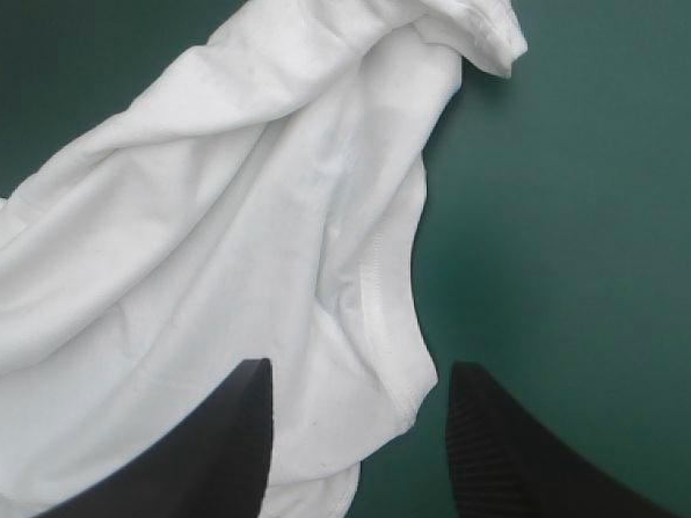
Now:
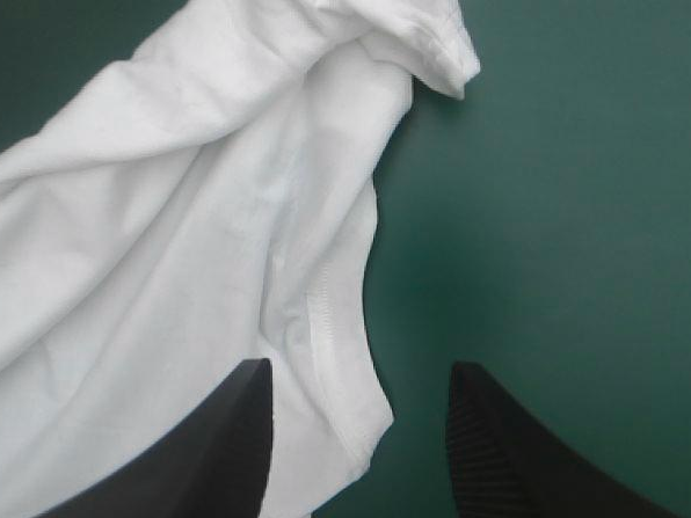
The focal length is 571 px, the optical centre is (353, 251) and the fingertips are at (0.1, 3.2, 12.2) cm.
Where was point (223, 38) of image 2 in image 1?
[290, 23]
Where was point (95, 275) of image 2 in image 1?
[171, 240]
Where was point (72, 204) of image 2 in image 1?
[153, 175]
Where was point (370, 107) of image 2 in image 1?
[422, 86]
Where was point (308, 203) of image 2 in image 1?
[364, 176]
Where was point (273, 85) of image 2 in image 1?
[335, 66]
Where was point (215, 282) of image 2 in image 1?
[276, 249]
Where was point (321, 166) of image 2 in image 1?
[376, 141]
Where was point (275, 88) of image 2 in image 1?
[336, 69]
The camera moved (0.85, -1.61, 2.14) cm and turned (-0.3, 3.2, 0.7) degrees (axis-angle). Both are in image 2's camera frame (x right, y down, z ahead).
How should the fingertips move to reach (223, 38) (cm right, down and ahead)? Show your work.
Same point in image 1: (290, 23)
Lens distortion: small
Corrected for the turn = (290, 23) rotated by (0.3, -3.2, -0.7) degrees = (254, 19)
Parallax in x = 254 - 223 = 31 px
Pixels from centre = 254 - 353 = -99 px
Depth = (focal length * move right - pixels from centre * move ahead) / parallax = (571 * 0.85 - (-99) * 2.14) / 31 = (485.35 - (-211.86)) / 31 = 697.21 / 31 = 22.5 cm
Right of the camera = (x - centre x) * depth / focal length = (223 - 353) * 22.5 / 571 = -5.1 cm
Down from the camera = (y - centre y) * depth / focal length = (38 - 251) * 22.5 / 571 = -8.4 cm
From the fingertips = (right, down, depth) - fingertips = (-5.1, -8.4, 22.5) - (0.1, 3.2, 12.2) = (-5.2, -11.6, 10.3) cm
Between the fingers? no
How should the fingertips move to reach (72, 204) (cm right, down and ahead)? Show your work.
Same point in image 1: (153, 175)
Lens distortion: small
Corrected for the turn = (153, 175) rotated by (0.3, -3.2, -0.7) degrees = (115, 173)
Parallax in x = 115 - 72 = 43 px
Pixels from centre = 115 - 353 = -238 px
Depth = (focal length * move right - pixels from centre * move ahead) / parallax = (571 * 0.85 - (-238) * 2.14) / 43 = (485.35 - (-509.32)) / 43 = 994.67 / 43 = 23.1 cm
Right of the camera ≈ -11.2 cm
Down from the camera ≈ -1.9 cm
From the fingertips = (right, down, depth) - fingertips = (-11.2, -1.9, 23.1) - (0.1, 3.2, 12.2) = (-11.3, -5.1, 10.9) cm
Between the fingers? no
